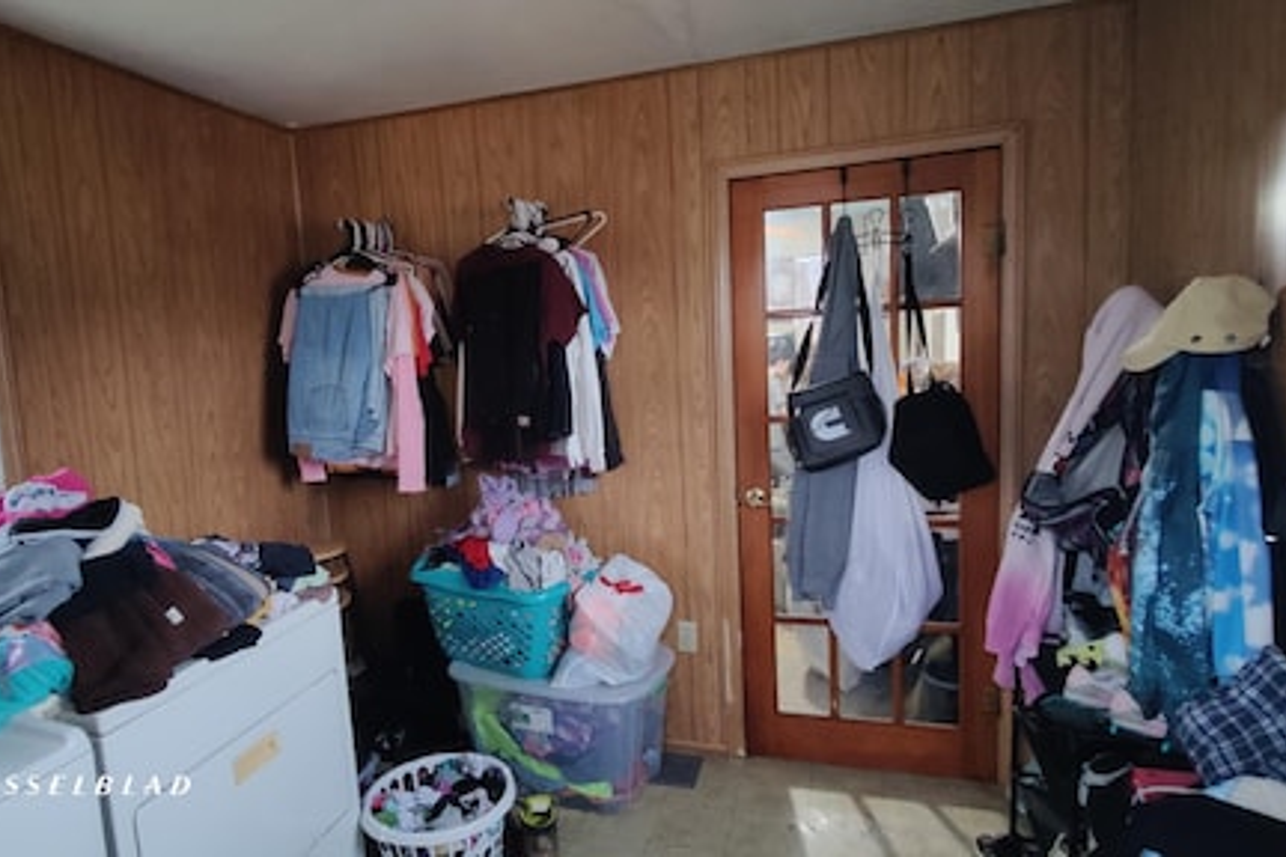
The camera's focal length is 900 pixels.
Range to the pile of clothing near (90, 602)?
Answer:
Approximately 1.87m
Is the spot at pixel (352, 424) further back in the scene than the spot at pixel (69, 415)?
Answer:
Yes
Estimate depth: the plastic storage bin near (570, 733).
Answer:
Approximately 2.84m
How far away from the viewer does the spot at pixel (75, 75) sit?
Answer:
Approximately 2.57m
What distance is the spot at pixel (576, 608) from the camera at?
Answer:
Approximately 2.89m
